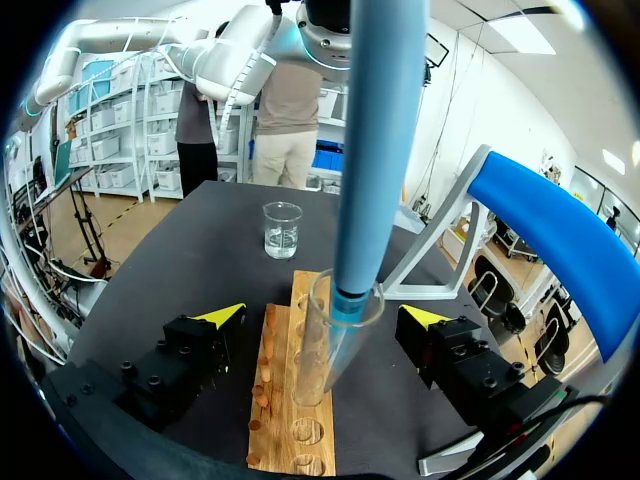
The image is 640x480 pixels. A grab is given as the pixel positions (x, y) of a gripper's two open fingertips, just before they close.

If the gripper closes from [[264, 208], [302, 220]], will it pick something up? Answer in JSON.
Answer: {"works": false, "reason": "slips"}

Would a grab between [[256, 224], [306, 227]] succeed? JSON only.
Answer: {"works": true}

